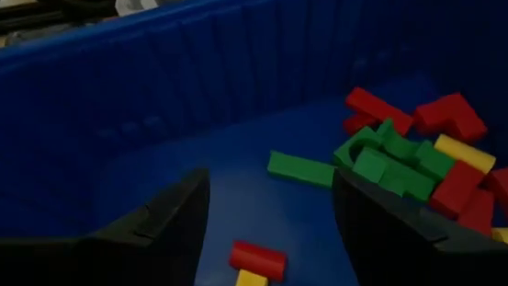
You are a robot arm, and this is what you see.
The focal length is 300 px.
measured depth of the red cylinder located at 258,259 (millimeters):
316
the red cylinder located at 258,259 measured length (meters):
0.06
